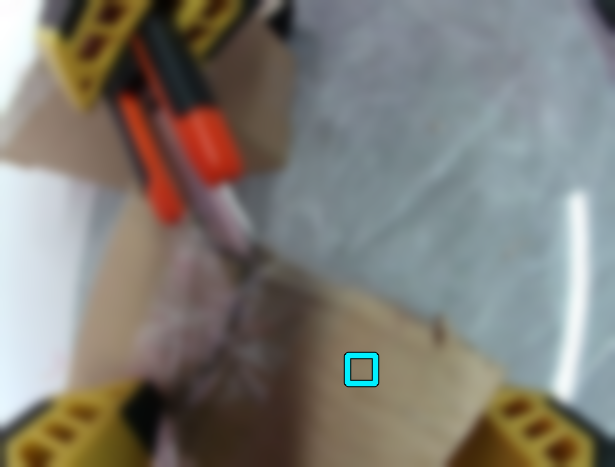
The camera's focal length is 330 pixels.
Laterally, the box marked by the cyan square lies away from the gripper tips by 1.1 centimetres right.
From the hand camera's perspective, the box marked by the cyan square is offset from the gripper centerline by 3.0 centimetres up.
